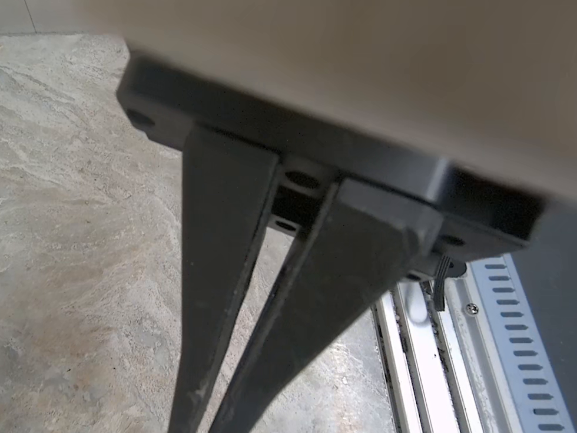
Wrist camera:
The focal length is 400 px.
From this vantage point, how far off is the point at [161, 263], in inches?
Its depth is about 14.6 inches.

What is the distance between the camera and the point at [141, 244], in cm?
Its depth is about 37.7 centimeters.

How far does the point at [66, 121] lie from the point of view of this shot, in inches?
The camera is 17.3 inches from the point at [66, 121].

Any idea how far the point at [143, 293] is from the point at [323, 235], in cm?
Just about 31.0 centimeters.

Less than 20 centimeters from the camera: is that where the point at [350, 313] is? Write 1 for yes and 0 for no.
1

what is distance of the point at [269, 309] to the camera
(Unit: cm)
8.7 centimeters.

